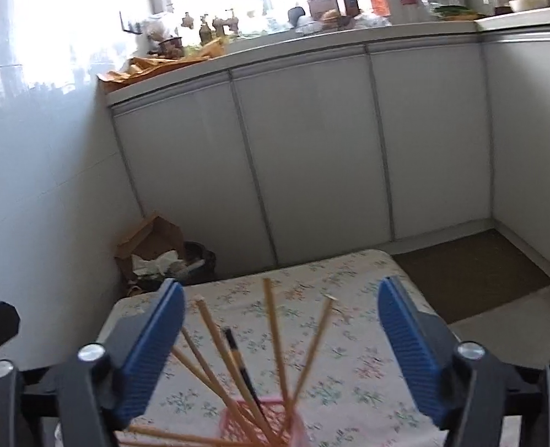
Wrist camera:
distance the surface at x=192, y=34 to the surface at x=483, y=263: 151.6 centimetres
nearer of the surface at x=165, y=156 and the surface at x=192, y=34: the surface at x=165, y=156
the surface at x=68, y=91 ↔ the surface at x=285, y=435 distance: 89.6 centimetres
